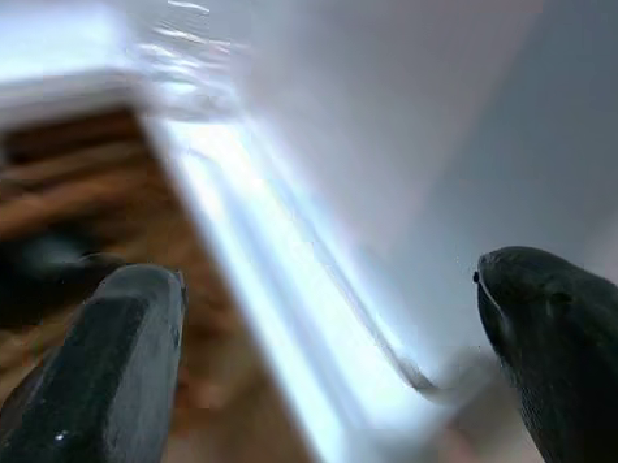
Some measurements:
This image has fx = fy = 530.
What's the depth to point x=85, y=412? (in cm) Digits only.
Answer:
5.8
camera to point x=528, y=398 distance pls
(in cm) Digits only.
Answer:
8.6
Where along the depth axis is point x=120, y=316, counting from the camera? (in cm) Digits only.
Answer:
7.1
In the actual world, point x=156, y=433 is how far from point x=85, y=412? (in cm) Digits only.
Answer:
2.2
